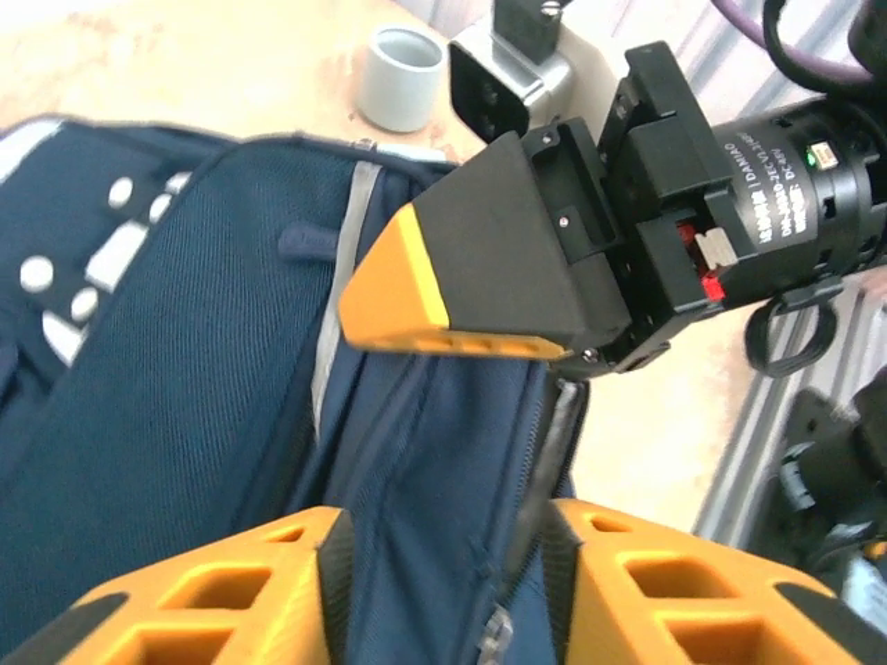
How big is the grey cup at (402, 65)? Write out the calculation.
Actual size ≈ 9.8 cm
Endpoints: (384, 128), (414, 29)
Size in the image = √((414 - 384)² + (128 - 29)²) = 103 px
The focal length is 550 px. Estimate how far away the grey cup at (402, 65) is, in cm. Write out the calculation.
Depth = focal length · actual size / size in the image = 550 · 9.8 / 103 = 52.3 cm
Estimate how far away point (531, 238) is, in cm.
12.6
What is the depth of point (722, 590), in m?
0.063
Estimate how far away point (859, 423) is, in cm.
35.9
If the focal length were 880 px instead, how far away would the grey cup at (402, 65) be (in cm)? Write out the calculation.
Depth = focal length · actual size / size in the image = 880 · 9.8 / 103 = 83.7 cm
